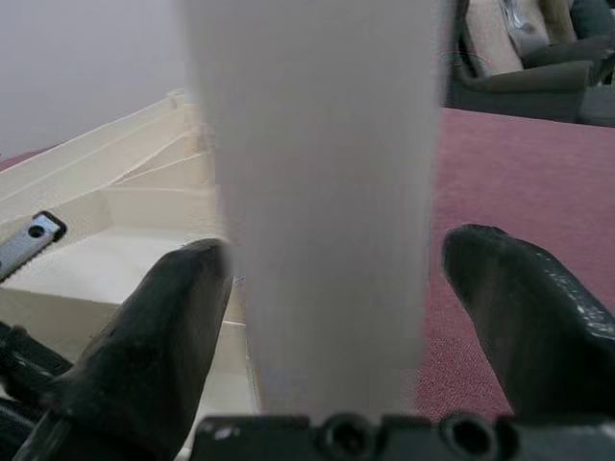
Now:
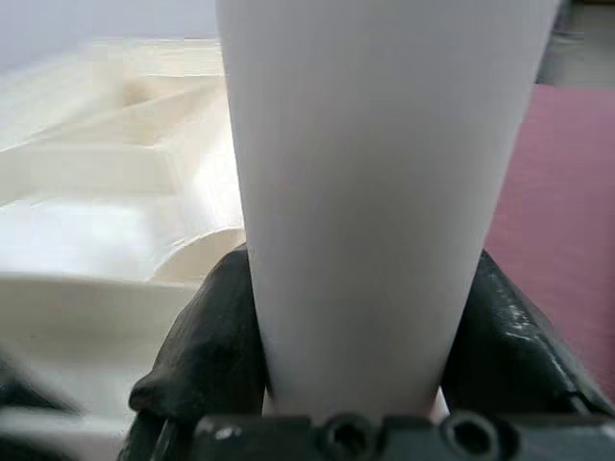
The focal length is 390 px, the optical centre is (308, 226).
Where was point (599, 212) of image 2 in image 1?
out of view
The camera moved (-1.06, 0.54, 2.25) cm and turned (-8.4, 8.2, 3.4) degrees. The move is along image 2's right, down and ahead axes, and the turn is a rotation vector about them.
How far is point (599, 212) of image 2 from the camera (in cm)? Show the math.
Same point in image 1: out of view, so can't triangulate
Estimated depth ≈ 23.2 cm
